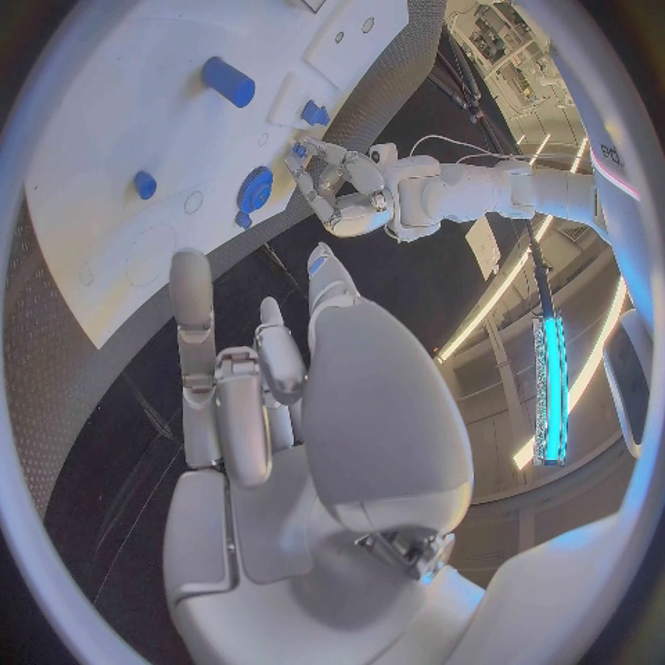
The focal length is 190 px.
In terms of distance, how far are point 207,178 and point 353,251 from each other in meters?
0.893

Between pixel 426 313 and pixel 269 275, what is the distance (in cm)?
92.0

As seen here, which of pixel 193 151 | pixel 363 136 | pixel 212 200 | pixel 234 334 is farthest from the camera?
pixel 234 334

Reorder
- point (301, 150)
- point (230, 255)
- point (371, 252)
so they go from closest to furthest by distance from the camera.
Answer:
1. point (301, 150)
2. point (230, 255)
3. point (371, 252)

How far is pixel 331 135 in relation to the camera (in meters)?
0.299

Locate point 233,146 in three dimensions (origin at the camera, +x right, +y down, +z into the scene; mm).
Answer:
(-95, -153, 142)

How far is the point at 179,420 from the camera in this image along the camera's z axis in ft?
1.838

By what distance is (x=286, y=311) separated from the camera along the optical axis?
950 millimetres

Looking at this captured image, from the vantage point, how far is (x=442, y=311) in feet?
3.326

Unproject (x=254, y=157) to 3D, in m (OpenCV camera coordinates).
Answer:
(-0.089, -0.172, 0.182)

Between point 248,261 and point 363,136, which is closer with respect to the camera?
point 363,136

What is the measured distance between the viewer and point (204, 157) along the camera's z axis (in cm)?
12.2

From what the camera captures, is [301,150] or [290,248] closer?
[301,150]

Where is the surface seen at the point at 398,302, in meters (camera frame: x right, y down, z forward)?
(0.416, -0.134, 1.029)

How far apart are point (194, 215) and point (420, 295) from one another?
1.095 m

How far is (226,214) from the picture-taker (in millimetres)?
219

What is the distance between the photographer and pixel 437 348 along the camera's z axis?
108.0 centimetres

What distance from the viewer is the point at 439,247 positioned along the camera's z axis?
918 mm

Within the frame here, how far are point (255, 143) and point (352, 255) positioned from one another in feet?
2.786

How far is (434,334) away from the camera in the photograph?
1060 mm

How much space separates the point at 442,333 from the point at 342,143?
41.17 inches

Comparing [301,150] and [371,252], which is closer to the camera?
[301,150]

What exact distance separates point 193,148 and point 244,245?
250 mm
